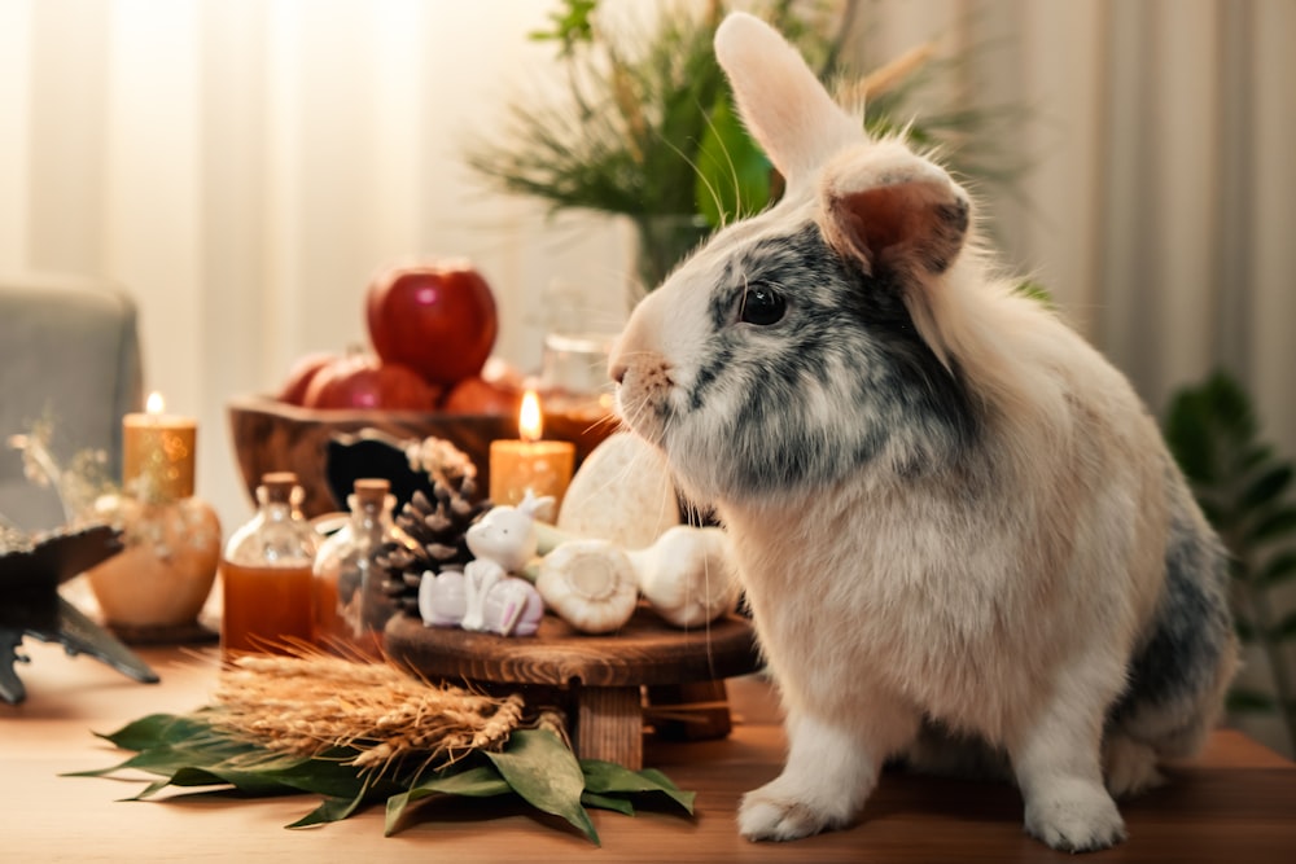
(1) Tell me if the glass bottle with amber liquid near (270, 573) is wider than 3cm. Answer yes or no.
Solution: yes
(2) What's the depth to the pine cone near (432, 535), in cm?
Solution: about 110.1cm
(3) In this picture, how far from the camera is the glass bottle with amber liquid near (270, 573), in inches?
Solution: about 46.3in
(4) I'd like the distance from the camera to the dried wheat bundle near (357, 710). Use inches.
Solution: about 39.0in
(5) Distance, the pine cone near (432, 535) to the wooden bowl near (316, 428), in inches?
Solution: about 9.4in
